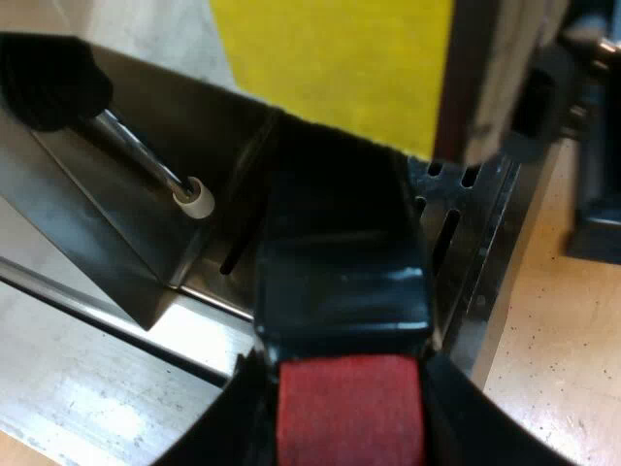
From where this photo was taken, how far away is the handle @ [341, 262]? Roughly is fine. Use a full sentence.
Along the camera's viewing axis, the handle @ [341, 262] is 8 cm out.
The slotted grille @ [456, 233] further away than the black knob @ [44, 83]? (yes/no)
yes
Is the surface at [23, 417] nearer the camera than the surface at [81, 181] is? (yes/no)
no
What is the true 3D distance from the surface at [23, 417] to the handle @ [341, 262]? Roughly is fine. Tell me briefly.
Straight-line distance, the surface at [23, 417] to the handle @ [341, 262]: 20 cm.
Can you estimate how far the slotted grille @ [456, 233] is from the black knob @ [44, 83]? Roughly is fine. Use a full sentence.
The black knob @ [44, 83] and the slotted grille @ [456, 233] are 17 cm apart.
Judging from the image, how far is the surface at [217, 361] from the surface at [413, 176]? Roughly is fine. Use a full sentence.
The 3D distance between the surface at [217, 361] and the surface at [413, 176] comes to 12 cm.
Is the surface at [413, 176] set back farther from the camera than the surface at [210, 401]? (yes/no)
yes
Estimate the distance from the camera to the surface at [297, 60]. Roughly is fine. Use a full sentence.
The surface at [297, 60] lies at roughly 6 cm from the camera.
